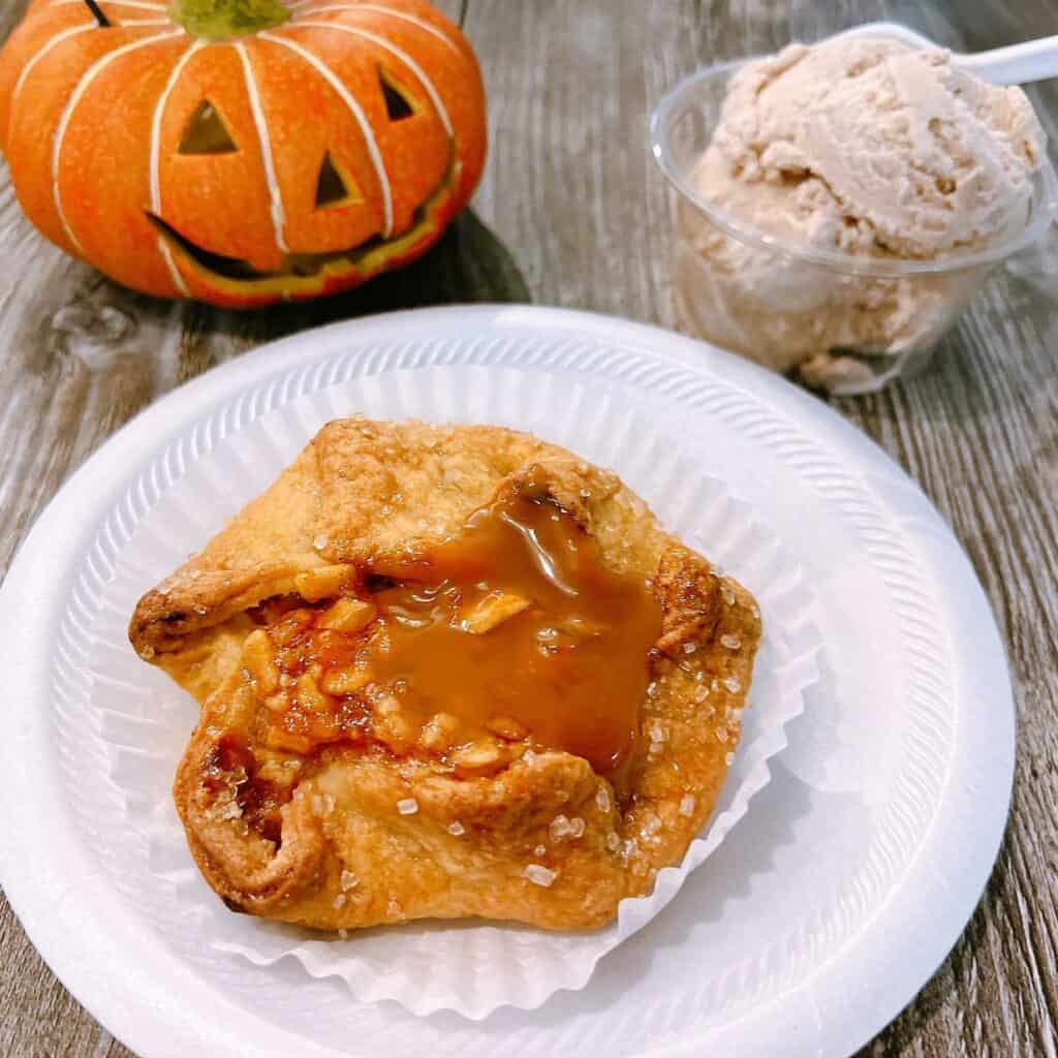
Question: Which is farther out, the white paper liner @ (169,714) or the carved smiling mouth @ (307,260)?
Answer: the carved smiling mouth

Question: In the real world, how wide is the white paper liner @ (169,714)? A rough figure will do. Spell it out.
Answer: five inches

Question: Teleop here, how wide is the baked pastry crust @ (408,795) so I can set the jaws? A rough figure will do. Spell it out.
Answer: four inches

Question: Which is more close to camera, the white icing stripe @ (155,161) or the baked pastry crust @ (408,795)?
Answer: the baked pastry crust

